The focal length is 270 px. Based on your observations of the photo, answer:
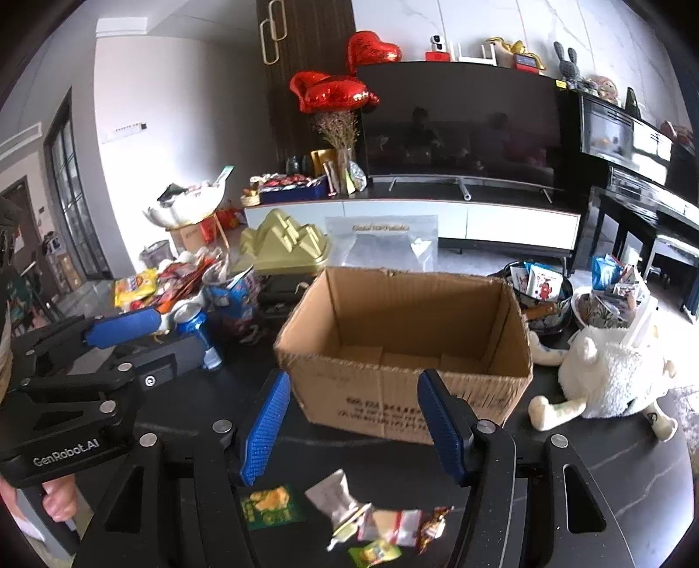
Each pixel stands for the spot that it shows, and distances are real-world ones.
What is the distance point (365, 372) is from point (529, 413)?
0.788 feet

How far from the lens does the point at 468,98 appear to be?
1.055 meters

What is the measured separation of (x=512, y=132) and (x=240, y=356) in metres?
1.652

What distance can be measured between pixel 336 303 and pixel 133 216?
7.254ft

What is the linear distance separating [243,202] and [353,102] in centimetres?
86.0

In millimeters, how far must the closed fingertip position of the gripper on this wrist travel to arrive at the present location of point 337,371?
100

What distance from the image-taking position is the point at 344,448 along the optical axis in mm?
294

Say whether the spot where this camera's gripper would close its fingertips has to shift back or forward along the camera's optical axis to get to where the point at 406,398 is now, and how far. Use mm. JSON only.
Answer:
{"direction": "forward", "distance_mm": 95}

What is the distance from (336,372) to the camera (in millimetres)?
228

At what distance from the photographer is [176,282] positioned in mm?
469

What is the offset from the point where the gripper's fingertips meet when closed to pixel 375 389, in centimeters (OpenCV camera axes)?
(1.8, 4.1, 9.8)

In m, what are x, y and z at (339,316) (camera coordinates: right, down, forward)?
(-0.020, 0.022, 0.389)

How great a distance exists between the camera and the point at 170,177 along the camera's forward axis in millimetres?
1819

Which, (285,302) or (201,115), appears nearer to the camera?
(285,302)

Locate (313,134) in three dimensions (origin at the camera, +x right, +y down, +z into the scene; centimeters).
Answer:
(-25.2, -104.7, 145.6)

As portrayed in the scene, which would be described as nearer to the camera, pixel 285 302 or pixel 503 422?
pixel 503 422

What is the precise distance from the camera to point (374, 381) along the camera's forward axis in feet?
0.719

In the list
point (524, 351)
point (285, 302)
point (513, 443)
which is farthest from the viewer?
point (285, 302)

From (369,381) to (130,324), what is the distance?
7.54 inches

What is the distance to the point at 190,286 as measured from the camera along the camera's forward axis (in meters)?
0.431

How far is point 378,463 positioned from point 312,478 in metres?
0.080

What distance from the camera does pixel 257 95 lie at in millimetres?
2603

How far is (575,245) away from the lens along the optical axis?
1086mm

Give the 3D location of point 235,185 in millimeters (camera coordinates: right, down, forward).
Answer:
(-1345, -1313, 2669)

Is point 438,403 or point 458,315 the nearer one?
point 438,403

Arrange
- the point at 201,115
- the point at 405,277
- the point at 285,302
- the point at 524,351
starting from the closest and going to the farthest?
1. the point at 524,351
2. the point at 405,277
3. the point at 285,302
4. the point at 201,115

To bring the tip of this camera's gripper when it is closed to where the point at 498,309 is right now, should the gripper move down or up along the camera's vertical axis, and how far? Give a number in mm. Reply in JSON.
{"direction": "up", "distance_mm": 26}
